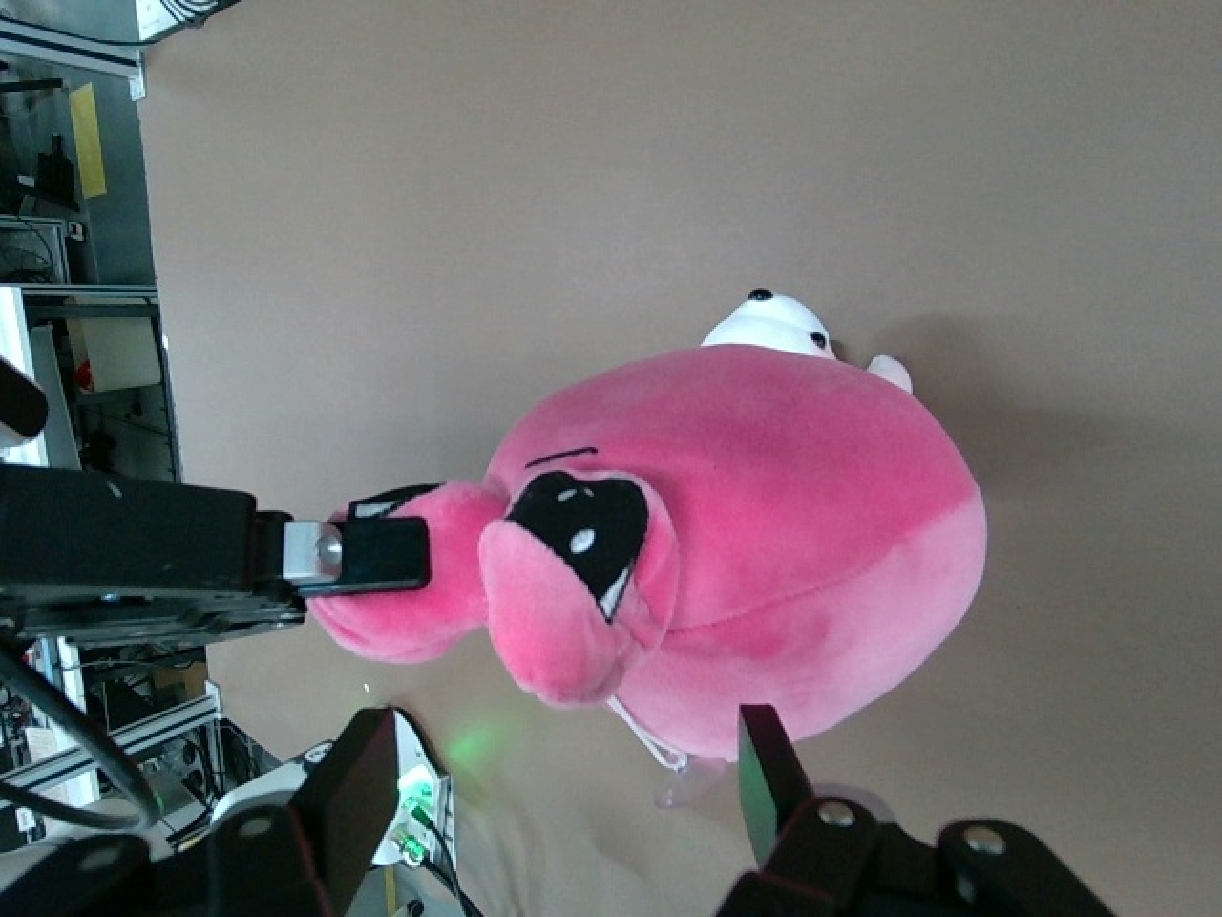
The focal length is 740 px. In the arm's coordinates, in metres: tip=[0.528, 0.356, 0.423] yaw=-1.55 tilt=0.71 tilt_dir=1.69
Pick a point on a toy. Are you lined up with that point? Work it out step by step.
Toy: pixel (764, 554)
Spot straight below the gripper: (701, 648)
Error right in the picture ≈ 0.011 m
Error up in the picture ≈ 0.025 m
Picture right, in the arm's axes = (cos(yaw), sin(yaw)) = (cos(-1.55), sin(-1.55)) = (0.021, -1.000)
Picture up, in the arm's axes = (-sin(yaw), cos(yaw)) = (1.000, 0.021)
Move = error right * picture right + error up * picture up = 0.011 * (0.021, -1.000) + 0.025 * (1.000, 0.021) = (0.025, -0.010) m
New position = tip + move = (0.528, 0.356) + (0.025, -0.010) = (0.553, 0.346) m
Distance to move = sqrt(0.025^2 + (-0.010)^2) = 0.027 m
Lined up (within 0.02 m)? 0.027 >= 0.02, so no
